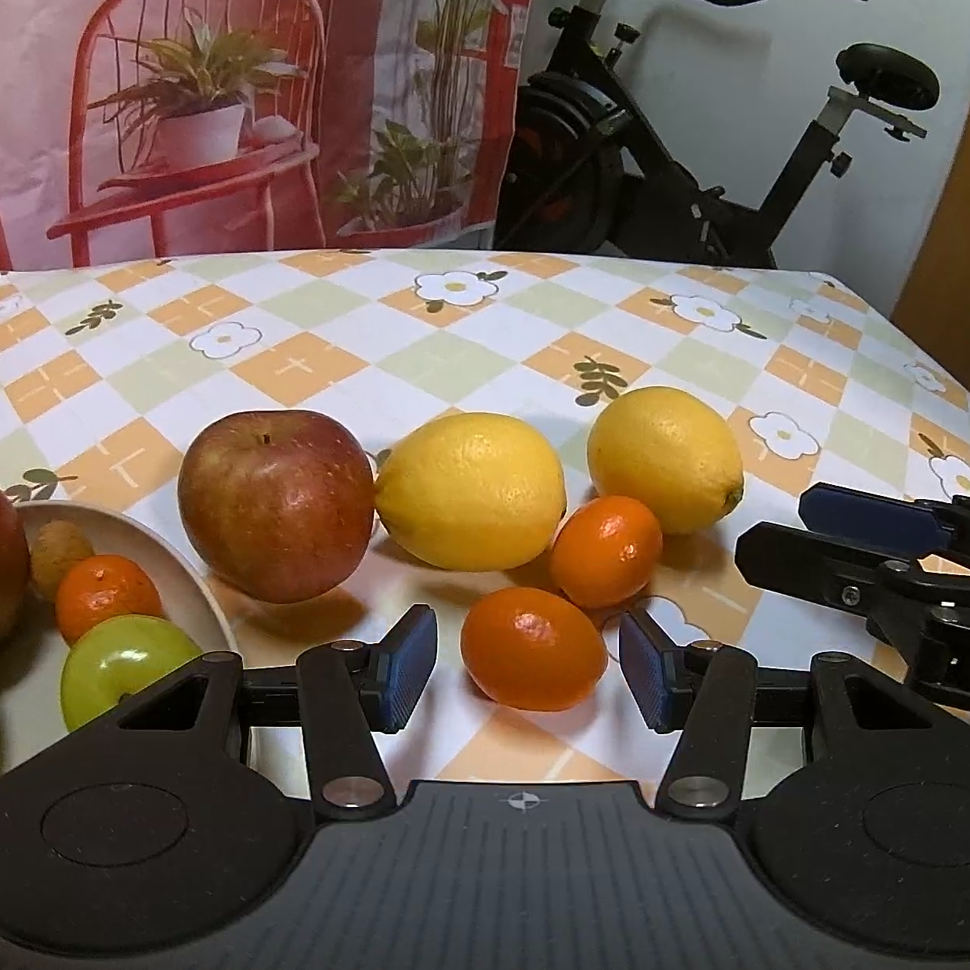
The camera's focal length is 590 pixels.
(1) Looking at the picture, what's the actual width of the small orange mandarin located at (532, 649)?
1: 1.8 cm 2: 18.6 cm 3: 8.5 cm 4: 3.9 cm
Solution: 4
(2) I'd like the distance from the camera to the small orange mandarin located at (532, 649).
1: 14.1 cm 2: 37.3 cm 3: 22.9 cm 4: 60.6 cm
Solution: 1
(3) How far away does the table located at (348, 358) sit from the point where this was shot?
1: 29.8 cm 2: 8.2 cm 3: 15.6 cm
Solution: 1
